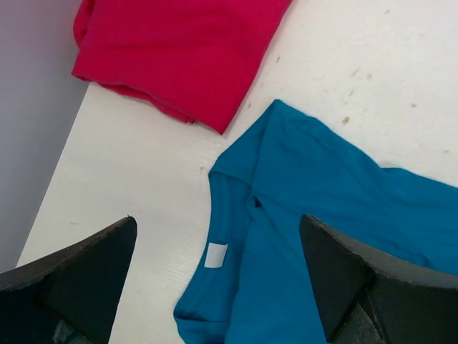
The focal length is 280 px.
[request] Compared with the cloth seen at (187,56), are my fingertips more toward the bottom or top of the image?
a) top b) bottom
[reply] b
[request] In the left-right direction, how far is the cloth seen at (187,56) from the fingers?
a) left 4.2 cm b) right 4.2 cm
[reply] a
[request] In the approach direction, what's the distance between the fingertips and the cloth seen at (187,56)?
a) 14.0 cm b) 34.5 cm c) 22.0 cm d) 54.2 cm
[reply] c
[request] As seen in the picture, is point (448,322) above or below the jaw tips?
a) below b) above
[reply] a
